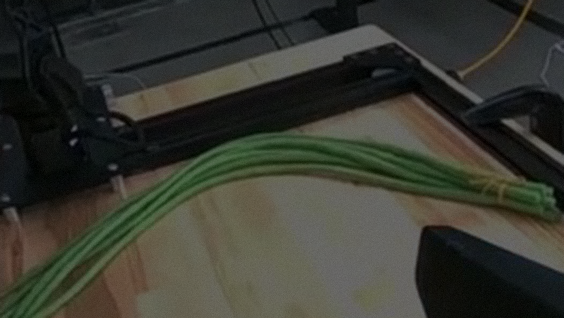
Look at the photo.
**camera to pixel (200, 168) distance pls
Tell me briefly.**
It's roughly 65.3 centimeters from the lens.

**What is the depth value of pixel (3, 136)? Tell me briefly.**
About 72.2 centimeters from the camera.

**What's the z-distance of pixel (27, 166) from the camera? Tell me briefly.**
The camera is 66.2 centimeters from pixel (27, 166).

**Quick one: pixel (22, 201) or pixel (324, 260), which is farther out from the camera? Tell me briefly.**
Pixel (22, 201) is the more distant one.

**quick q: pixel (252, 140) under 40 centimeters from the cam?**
no

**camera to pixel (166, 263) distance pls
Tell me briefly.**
Depth: 56.0 centimeters.

